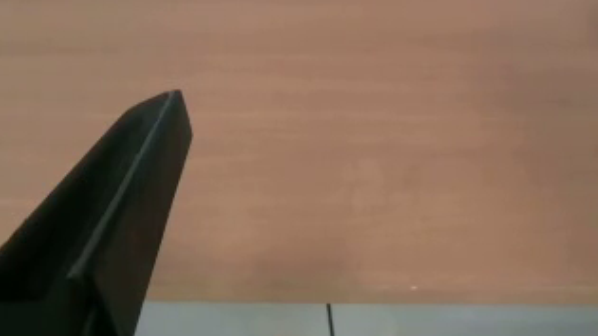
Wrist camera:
- depth from camera for pixel (336, 276)
- 0.356 m
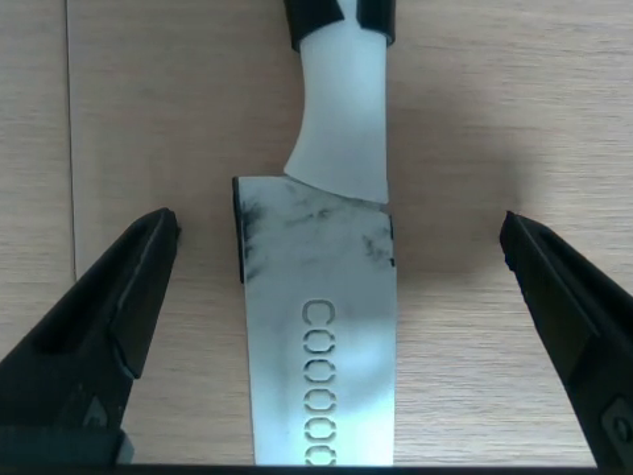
- depth from camera for the knife at (319, 304)
- 0.125 m
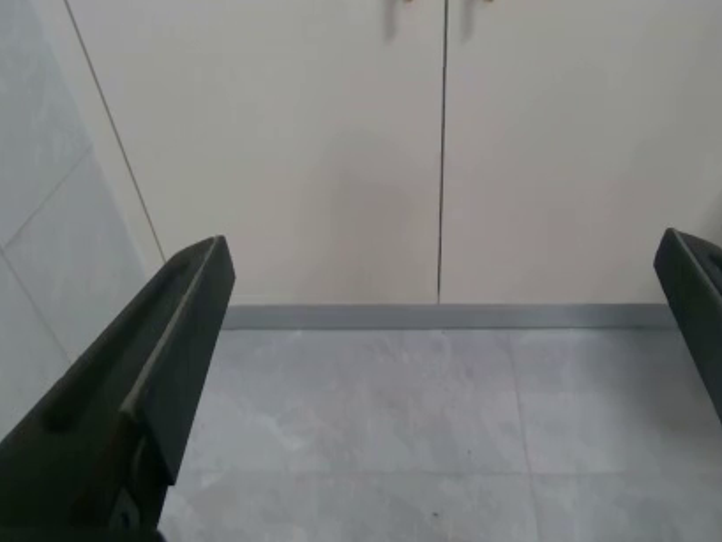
- depth from camera for pixel (355, 67)
- 0.665 m
